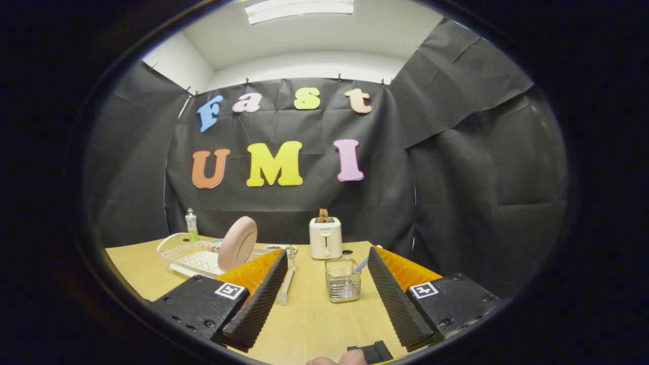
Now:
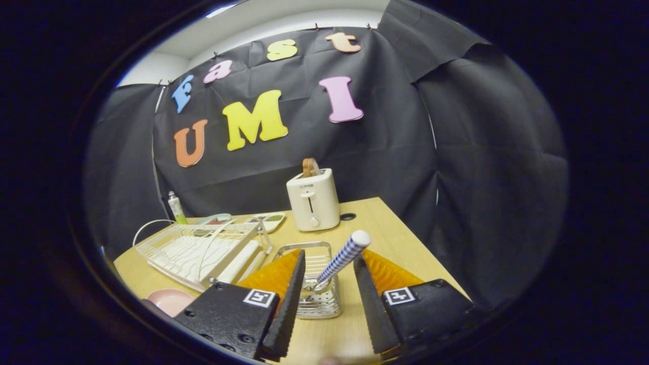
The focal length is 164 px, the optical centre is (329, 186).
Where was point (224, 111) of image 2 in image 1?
[249, 148]
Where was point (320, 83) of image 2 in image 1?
[334, 143]
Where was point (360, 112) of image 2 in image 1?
[361, 175]
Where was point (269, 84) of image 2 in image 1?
[293, 134]
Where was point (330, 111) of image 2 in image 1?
[339, 171]
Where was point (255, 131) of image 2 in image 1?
[274, 174]
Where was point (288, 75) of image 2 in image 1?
[309, 128]
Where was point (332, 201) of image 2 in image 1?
[339, 241]
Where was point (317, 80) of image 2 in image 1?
[332, 140]
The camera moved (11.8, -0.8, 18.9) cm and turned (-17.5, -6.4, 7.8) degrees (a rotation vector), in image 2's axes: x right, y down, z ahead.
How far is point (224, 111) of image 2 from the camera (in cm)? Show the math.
In image 1: (249, 148)
Lens distortion: too large to triangulate
Depth by eye ~ 65.6 cm
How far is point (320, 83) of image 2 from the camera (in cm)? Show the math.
In image 1: (334, 143)
Lens distortion: too large to triangulate
Depth by eye ~ 64.9 cm
